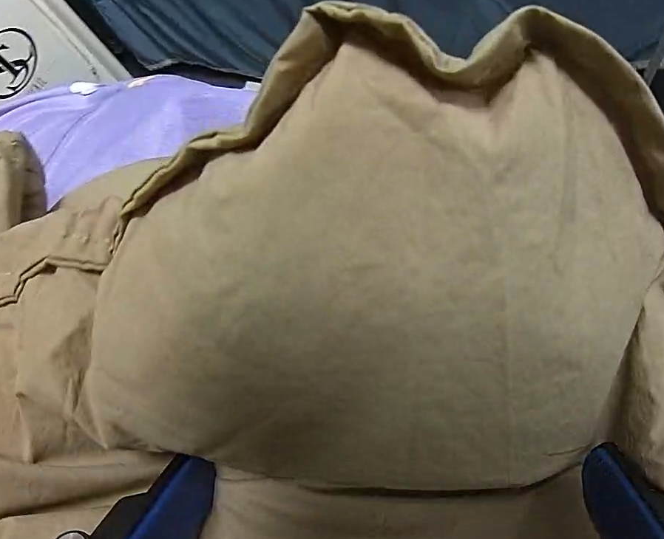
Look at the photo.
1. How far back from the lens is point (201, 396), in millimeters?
approx. 87 millimeters
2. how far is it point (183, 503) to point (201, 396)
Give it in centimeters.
approx. 2.7 centimeters
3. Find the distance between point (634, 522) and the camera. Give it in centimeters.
approx. 6.5 centimeters
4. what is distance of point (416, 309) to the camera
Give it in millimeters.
approx. 76 millimeters
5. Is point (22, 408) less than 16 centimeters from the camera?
yes
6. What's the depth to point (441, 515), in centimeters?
approx. 9.2 centimeters
